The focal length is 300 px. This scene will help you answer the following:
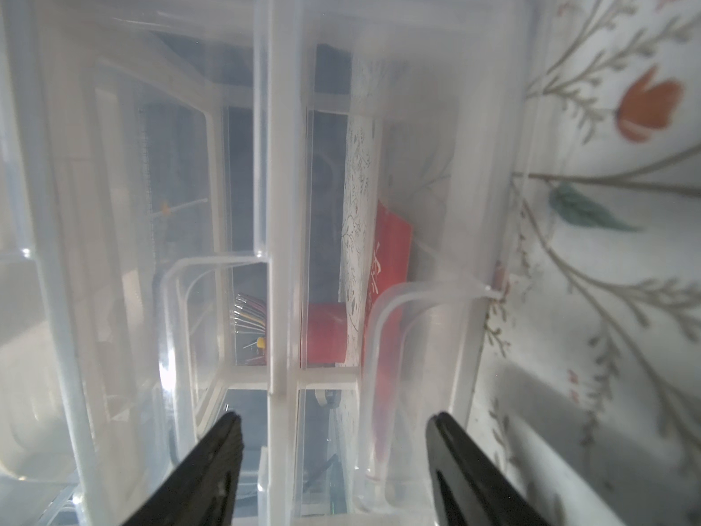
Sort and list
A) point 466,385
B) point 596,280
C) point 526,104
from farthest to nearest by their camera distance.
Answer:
1. point 466,385
2. point 526,104
3. point 596,280

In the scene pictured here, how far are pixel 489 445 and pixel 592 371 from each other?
0.049 meters

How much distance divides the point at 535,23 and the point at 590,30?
20 millimetres

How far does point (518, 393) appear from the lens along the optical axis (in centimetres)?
8.7

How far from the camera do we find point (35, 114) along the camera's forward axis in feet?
0.243

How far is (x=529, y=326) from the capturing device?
84 mm

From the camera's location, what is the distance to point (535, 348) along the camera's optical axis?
0.081 m

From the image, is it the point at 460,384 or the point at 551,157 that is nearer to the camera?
the point at 551,157

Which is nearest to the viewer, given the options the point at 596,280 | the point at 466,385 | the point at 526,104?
the point at 596,280

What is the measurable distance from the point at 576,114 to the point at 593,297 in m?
0.039

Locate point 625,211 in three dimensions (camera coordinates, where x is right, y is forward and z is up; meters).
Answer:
(0.053, 0.060, 0.009)

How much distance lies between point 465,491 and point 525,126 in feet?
0.294

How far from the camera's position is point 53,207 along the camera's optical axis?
3.19 inches

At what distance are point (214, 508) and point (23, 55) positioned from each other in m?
0.117

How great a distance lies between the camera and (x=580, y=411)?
0.225 ft

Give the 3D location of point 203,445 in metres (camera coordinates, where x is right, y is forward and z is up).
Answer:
(-0.038, 0.077, -0.044)

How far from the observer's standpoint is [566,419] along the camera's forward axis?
7.2cm

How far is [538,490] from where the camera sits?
0.079 metres

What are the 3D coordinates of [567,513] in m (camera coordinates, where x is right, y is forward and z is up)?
(0.049, 0.071, -0.053)

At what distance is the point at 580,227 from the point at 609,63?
31mm

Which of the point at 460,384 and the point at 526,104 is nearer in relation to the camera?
the point at 526,104

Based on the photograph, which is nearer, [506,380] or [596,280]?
[596,280]

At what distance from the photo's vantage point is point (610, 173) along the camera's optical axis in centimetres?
6.3
